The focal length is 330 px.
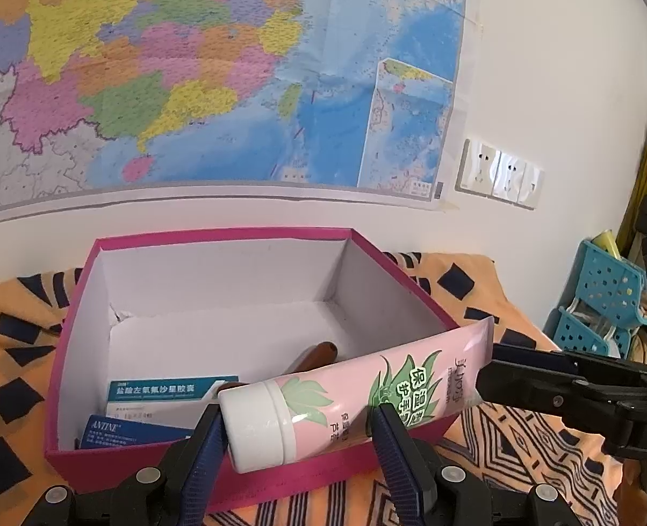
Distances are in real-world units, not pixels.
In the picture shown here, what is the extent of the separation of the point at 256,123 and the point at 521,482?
462 millimetres

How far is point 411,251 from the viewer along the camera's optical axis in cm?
49.7

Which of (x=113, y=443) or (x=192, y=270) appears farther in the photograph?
(x=192, y=270)

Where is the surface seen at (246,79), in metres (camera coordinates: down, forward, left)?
(-0.209, 0.324, 0.079)

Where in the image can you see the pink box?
[246, 479]

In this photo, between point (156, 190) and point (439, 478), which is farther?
point (156, 190)

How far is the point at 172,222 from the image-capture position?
0.361 m

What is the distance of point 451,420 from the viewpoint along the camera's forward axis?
0.773 feet

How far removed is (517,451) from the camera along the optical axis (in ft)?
0.831

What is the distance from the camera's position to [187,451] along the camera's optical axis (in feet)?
0.246

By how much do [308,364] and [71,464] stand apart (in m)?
0.230

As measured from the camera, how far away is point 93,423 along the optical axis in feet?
0.496

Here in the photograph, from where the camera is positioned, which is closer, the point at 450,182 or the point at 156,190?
the point at 156,190

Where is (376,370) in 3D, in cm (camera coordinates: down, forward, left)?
(4.1, 12.3, -2.1)

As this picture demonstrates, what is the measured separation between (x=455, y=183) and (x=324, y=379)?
1.512 feet

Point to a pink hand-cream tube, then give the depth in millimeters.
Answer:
(354, 399), 112 millimeters

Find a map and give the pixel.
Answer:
(166,82)

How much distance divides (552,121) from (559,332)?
61.1 cm

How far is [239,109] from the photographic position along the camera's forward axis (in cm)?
33.6

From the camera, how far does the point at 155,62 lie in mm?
276
